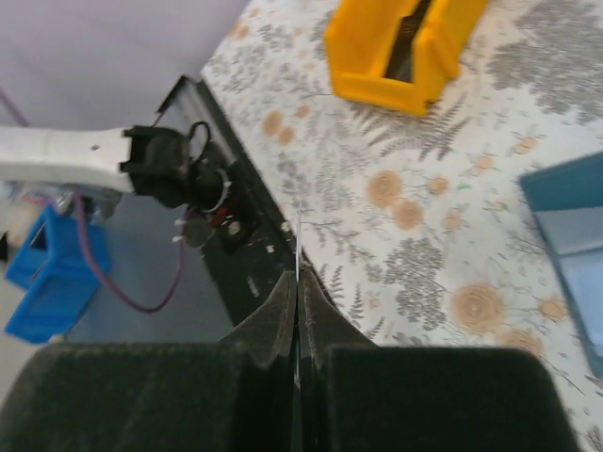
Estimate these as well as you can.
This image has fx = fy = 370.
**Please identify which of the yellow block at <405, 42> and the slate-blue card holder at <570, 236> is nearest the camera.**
the slate-blue card holder

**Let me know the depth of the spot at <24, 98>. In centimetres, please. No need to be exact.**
62 centimetres

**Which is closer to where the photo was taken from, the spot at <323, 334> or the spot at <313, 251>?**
the spot at <323, 334>

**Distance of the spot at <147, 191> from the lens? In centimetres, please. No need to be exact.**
45 centimetres

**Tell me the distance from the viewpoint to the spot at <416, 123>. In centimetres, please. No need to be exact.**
38 centimetres

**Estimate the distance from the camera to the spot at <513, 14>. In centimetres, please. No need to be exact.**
34 centimetres

